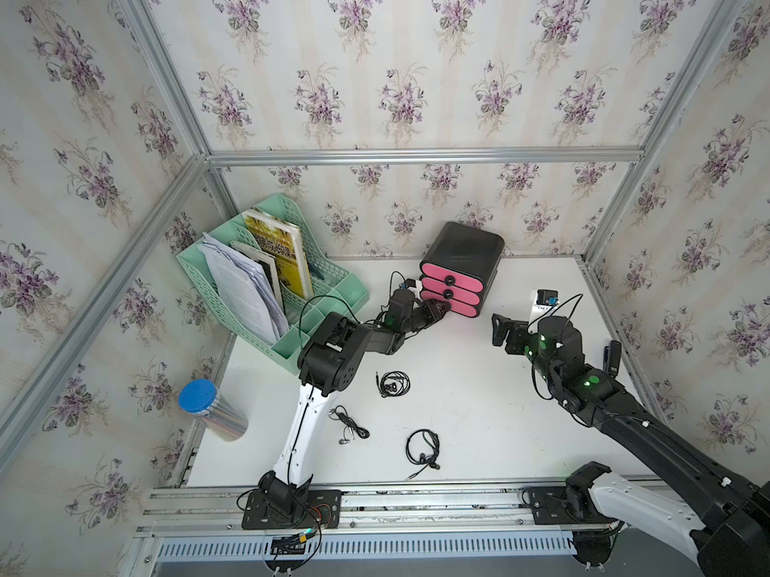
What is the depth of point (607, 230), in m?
1.160
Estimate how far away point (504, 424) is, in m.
0.873
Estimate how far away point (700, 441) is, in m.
0.821
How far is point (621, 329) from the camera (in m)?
1.105
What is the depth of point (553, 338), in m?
0.581
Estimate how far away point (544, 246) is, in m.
1.249
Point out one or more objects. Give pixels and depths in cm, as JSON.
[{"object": "pink top drawer", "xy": [475, 283], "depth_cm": 94.5}, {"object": "yellow book", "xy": [283, 241], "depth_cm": 94.0}, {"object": "dark thin book", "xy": [268, 262], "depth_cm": 92.9}, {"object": "small black clip device", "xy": [615, 347], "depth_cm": 96.1}, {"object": "black earphones", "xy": [339, 412], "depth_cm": 87.9}, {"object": "black drawer cabinet shell", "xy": [474, 254], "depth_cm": 101.6}]
